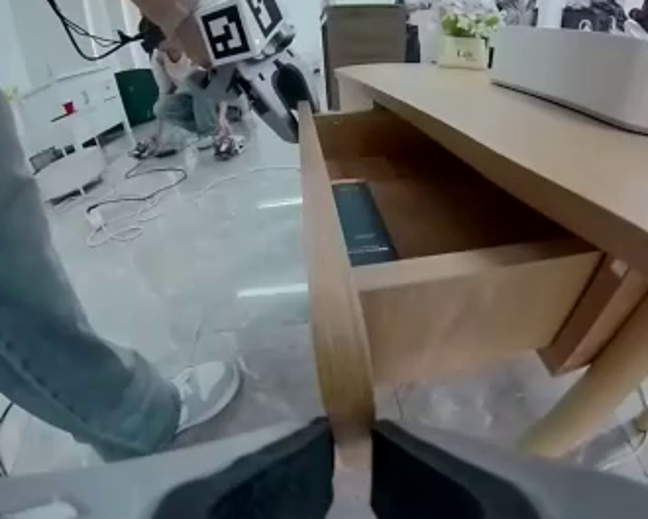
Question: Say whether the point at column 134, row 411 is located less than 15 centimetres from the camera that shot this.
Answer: nope

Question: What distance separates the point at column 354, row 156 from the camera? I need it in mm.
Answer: 402 millimetres

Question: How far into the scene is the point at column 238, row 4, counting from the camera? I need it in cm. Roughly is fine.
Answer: 25 centimetres

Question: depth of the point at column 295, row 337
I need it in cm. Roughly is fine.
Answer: 62 centimetres

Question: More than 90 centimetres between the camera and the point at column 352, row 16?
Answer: yep

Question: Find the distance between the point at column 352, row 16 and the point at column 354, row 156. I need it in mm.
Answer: 1729 millimetres

